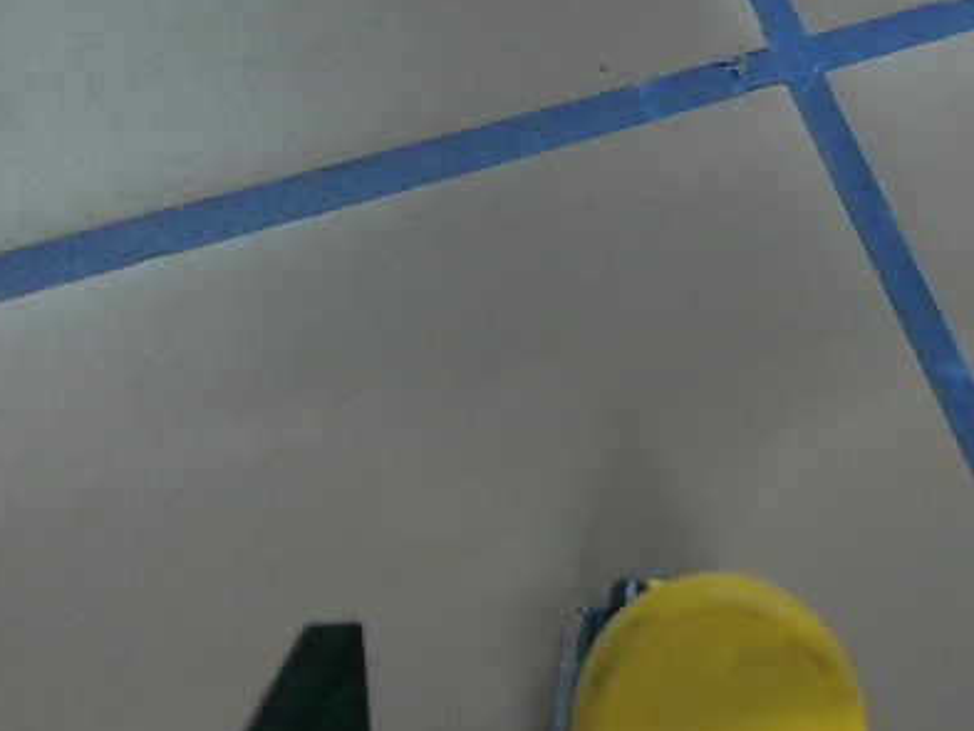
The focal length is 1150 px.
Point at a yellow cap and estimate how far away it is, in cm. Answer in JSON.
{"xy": [722, 714], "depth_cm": 17.2}
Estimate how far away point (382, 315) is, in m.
0.237
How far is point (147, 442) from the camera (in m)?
0.221
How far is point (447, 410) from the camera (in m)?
0.232
